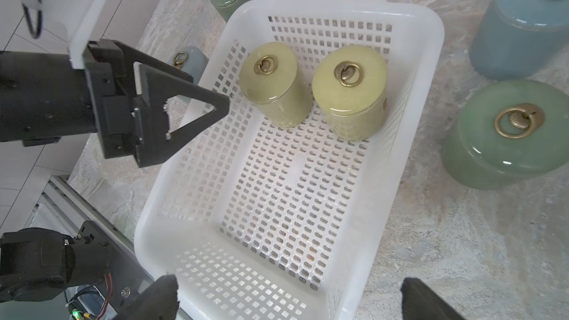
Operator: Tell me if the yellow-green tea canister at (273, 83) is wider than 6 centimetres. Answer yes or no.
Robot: yes
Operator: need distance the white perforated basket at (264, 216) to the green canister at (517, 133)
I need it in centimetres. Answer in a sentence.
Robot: The real-world distance between the white perforated basket at (264, 216) and the green canister at (517, 133) is approximately 29.7 centimetres.
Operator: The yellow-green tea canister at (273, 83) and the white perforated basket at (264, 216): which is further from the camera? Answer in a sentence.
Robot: Comparing the white perforated basket at (264, 216) and the yellow-green tea canister at (273, 83), the more distant object is the white perforated basket.
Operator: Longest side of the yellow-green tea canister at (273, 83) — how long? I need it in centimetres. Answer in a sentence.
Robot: At its longest, the yellow-green tea canister at (273, 83) measures roughly 11.6 centimetres.
